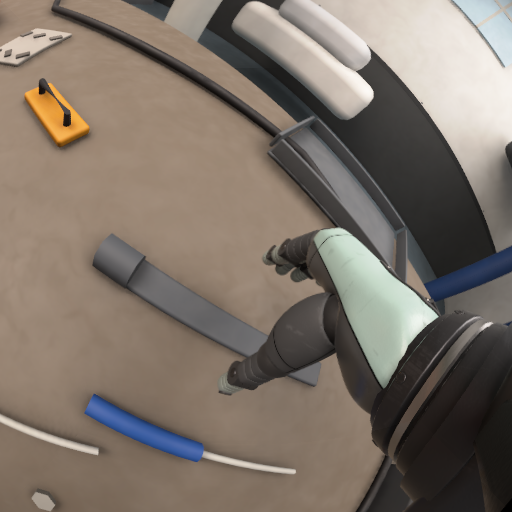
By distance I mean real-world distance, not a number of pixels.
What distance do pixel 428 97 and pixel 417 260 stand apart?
2.334m

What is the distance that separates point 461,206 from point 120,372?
4068mm

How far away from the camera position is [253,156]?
395 mm

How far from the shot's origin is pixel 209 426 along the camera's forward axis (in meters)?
0.197

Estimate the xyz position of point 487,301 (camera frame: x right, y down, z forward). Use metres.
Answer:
(3.787, 0.744, 2.571)

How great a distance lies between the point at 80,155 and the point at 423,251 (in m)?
4.395

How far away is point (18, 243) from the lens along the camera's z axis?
153mm

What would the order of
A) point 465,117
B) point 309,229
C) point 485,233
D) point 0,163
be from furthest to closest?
point 485,233, point 465,117, point 309,229, point 0,163

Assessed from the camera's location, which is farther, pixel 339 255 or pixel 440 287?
pixel 440 287

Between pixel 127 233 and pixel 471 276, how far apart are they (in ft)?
9.532

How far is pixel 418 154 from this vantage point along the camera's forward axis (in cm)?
255.0

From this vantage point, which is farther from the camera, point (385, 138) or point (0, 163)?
point (385, 138)

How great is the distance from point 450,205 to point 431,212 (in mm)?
338

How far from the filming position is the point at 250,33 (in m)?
1.586

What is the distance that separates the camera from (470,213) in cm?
254.8

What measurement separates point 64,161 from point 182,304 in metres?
0.224

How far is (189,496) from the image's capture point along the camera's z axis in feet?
0.486

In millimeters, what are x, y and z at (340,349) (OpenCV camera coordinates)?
(31, 34, 80)

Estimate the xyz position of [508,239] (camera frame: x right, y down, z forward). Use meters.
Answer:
(4.066, -0.266, 2.314)

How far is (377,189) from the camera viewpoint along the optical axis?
580 mm

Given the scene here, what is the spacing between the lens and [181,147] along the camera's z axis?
12.33 inches

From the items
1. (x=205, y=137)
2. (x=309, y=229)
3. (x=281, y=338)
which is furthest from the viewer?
(x=309, y=229)

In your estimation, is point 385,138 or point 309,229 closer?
point 309,229
